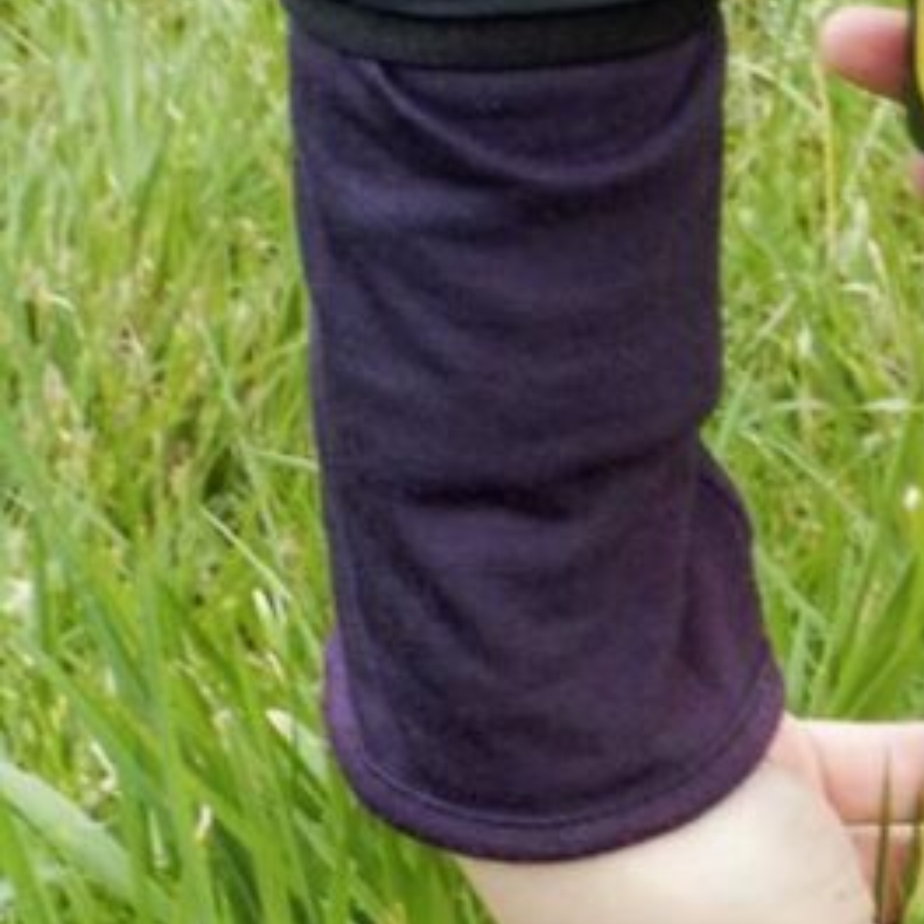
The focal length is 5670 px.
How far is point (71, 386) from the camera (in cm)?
124.3
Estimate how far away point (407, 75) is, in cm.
85.8
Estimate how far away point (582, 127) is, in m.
0.86
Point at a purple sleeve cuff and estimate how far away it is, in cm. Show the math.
Position in the image: (523, 449)
Edges: (488, 71), (565, 855)
Span in pixels = √((565 - 488)² + (855 - 71)²) = 788 px
Physical span ≈ 12.3 cm
Distance from the camera = focal length × physical span / span in pixels = 5670 × 12.3 / 788 = 88.5 cm
